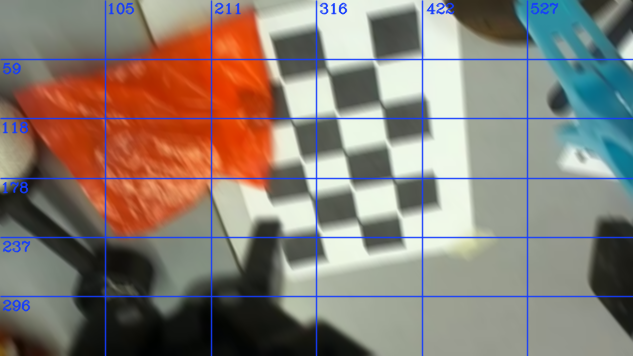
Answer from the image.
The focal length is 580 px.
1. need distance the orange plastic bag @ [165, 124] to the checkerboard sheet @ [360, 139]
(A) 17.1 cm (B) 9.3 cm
A
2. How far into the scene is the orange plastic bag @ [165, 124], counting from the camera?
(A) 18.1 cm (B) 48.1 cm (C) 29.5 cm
B
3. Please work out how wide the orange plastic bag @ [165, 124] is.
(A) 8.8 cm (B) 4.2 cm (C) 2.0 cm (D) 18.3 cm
D
